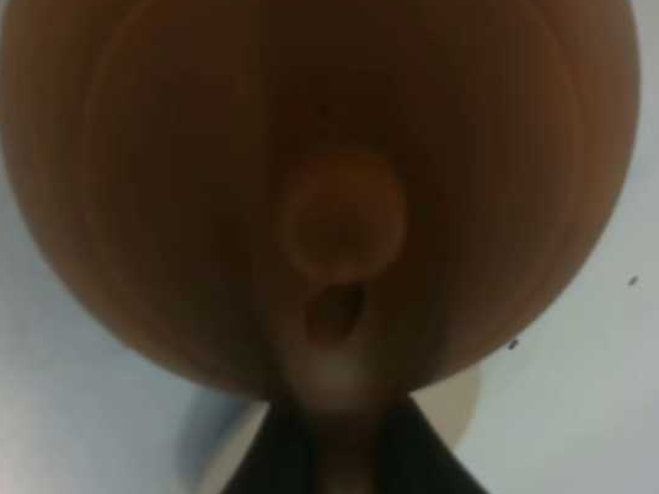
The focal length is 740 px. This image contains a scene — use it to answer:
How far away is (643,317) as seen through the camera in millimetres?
317

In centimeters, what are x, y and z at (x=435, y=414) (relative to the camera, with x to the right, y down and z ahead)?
(3.8, 6.1, 27.0)

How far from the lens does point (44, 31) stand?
4.98 inches

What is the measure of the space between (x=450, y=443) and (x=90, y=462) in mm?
147

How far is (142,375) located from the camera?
0.187 m

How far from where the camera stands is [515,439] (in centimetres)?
32.8

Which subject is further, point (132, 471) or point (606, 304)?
point (606, 304)

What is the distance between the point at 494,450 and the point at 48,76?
25.7 centimetres

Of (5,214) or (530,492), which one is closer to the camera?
(5,214)

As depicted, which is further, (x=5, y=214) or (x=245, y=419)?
(x=245, y=419)

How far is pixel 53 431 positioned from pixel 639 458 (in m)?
0.353

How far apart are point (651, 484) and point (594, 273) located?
26.1 centimetres

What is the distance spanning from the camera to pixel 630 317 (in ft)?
1.023

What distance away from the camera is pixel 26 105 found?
132mm

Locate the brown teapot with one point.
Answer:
(321, 156)

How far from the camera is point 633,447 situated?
0.413 meters

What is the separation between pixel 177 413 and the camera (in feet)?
0.665

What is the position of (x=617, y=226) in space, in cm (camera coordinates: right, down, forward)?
(9.9, -0.7, 26.1)
